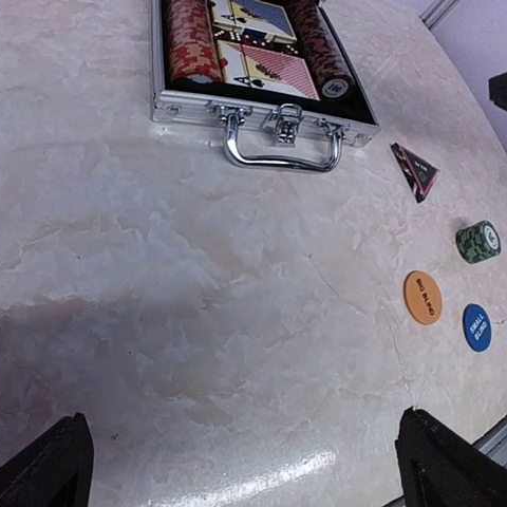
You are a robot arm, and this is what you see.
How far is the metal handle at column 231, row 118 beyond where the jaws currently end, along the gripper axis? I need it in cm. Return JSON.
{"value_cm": 21.6}
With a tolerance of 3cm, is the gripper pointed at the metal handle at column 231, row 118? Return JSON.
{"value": false}
